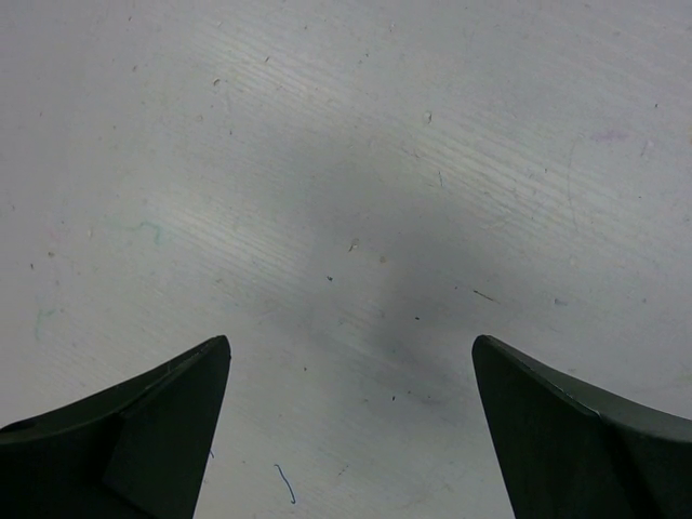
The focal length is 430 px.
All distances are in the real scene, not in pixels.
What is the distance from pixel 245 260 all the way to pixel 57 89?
0.133 m

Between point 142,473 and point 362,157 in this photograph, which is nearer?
point 142,473

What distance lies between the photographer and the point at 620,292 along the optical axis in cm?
18.2

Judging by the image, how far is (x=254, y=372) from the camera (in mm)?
221

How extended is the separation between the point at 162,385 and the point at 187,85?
0.521 feet

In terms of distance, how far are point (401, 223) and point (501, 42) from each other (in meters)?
0.086

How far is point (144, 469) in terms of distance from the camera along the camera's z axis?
0.090 m

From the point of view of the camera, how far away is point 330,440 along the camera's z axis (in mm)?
220

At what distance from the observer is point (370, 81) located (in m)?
0.188

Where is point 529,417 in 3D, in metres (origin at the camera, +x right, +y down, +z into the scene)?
(0.044, 0.039, 0.108)

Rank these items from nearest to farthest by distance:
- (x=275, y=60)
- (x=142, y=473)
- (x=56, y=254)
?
(x=142, y=473), (x=275, y=60), (x=56, y=254)

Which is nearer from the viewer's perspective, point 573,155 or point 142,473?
point 142,473

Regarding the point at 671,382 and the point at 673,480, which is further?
the point at 671,382

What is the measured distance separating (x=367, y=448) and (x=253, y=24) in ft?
0.695

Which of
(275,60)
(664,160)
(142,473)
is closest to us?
(142,473)

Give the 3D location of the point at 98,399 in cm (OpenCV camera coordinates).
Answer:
(-5.5, 2.8, 9.0)

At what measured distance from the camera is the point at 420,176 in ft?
0.626

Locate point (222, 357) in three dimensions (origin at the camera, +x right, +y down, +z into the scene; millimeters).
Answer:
(-44, 30, 141)

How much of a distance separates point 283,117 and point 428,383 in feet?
0.471

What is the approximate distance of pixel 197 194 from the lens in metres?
0.212

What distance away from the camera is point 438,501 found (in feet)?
0.700

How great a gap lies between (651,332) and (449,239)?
0.096 meters

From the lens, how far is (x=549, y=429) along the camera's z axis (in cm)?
9.7
